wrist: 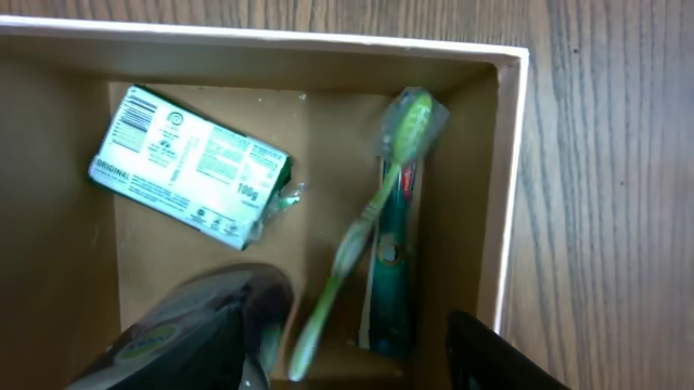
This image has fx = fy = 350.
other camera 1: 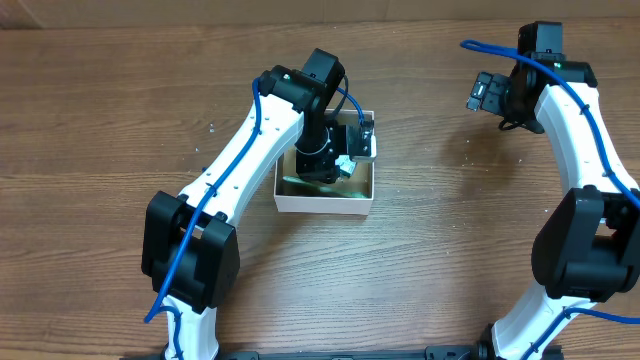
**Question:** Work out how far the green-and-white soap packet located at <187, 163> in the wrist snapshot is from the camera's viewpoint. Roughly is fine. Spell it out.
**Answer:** eighteen centimetres

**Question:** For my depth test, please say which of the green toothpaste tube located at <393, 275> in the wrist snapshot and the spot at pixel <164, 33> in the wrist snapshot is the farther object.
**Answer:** the green toothpaste tube located at <393, 275> in the wrist snapshot

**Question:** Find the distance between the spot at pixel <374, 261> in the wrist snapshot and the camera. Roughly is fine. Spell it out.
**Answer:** twenty centimetres

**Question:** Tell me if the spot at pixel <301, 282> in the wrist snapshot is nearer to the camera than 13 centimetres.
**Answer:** no

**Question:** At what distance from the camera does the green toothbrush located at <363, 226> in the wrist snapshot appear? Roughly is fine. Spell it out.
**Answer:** twenty centimetres

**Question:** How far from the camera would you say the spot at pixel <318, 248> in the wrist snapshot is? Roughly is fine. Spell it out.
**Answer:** twenty-two centimetres

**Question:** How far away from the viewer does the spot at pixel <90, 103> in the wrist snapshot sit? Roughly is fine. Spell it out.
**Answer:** eighteen centimetres

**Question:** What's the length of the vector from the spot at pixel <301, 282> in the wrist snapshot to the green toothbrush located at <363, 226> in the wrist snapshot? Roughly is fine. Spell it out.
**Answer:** five centimetres

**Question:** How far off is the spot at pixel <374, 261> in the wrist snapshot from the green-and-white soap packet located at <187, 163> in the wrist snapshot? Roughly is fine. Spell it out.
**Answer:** eleven centimetres

